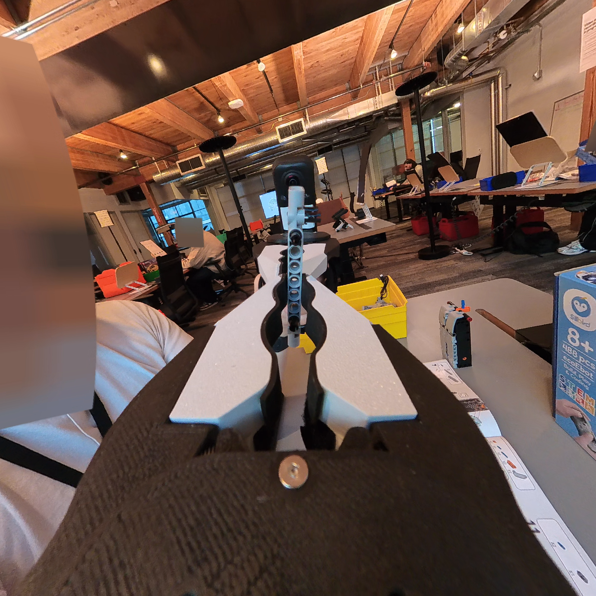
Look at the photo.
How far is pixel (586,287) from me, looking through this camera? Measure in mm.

253 mm or so.

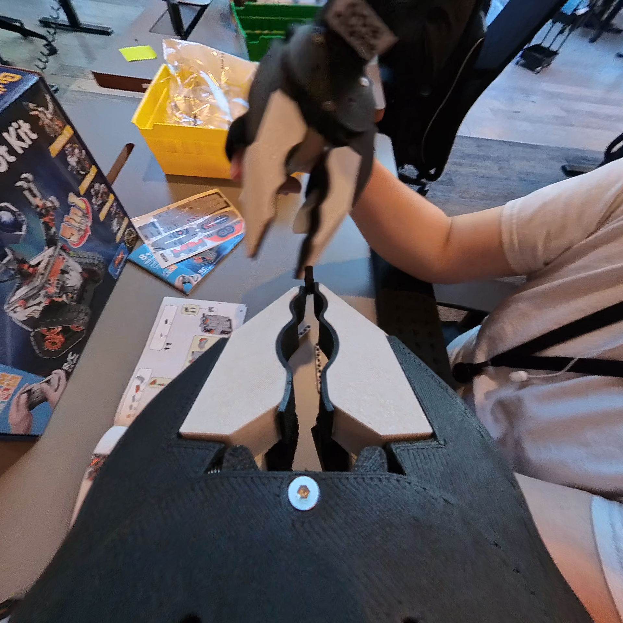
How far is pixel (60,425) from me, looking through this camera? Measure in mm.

313 mm or so.

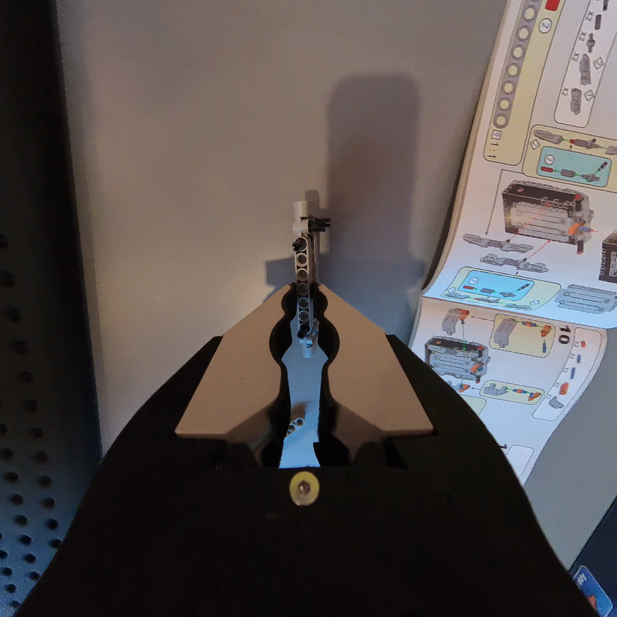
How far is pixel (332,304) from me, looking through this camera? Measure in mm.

113 mm or so.

